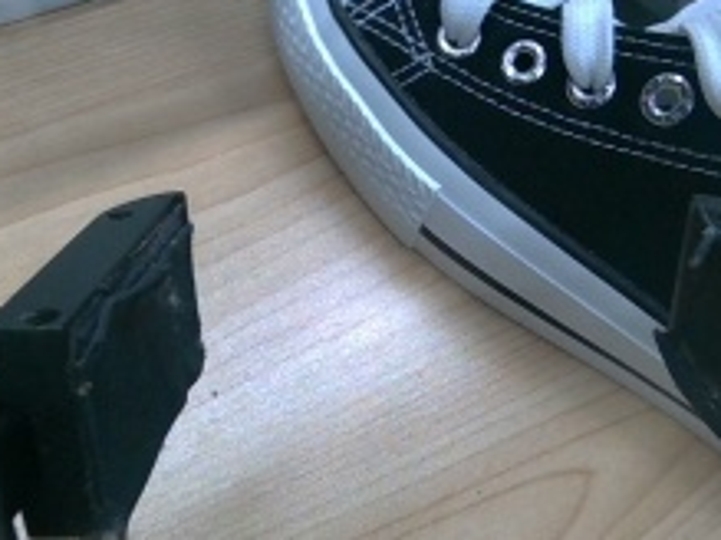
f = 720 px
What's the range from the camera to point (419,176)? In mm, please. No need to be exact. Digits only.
157
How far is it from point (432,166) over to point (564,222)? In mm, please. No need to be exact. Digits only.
31
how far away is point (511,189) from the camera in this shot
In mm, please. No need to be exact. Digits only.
152
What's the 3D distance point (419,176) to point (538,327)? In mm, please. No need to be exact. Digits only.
44
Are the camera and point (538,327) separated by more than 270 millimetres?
No
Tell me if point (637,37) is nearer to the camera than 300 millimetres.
Yes
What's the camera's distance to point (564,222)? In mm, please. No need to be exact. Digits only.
149
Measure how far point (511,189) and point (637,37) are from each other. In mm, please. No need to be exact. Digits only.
41
